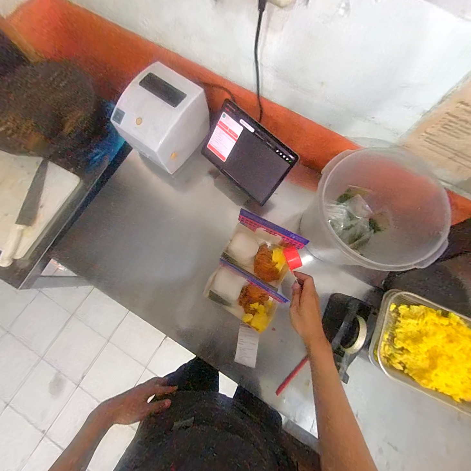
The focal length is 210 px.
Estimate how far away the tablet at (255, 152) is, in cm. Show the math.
Edge pixels: (212, 125), (281, 183)
Physical size ≈ 24.4 cm
Size in the image = √((281 − 212)² + (183 − 125)²) = 90 px
Distance from the camera = focal length × physical size / size in the image = 210 × 24.4 / 90 = 56.9 cm
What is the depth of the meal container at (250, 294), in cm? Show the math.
Edge pixels: (210, 277), (272, 316)
Physical size ≈ 20.9 cm
Size in the image = √((272 − 210)² + (316 − 277)²) = 73 px
Distance from the camera = focal length × physical size / size in the image = 210 × 20.9 / 73 = 60.1 cm
